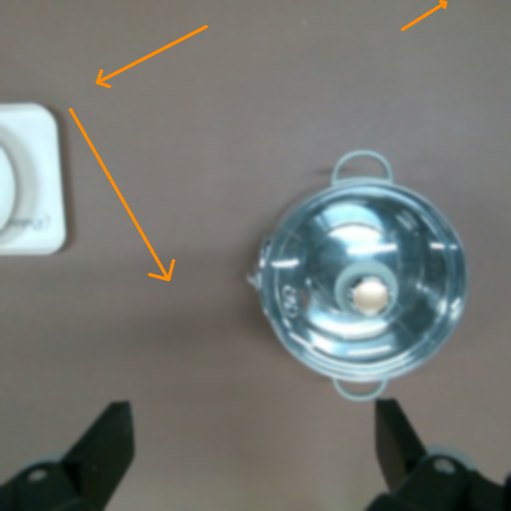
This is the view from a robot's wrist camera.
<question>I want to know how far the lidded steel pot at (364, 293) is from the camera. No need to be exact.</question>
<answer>44 cm</answer>
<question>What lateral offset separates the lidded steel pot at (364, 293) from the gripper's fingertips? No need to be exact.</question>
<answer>right 10 cm</answer>
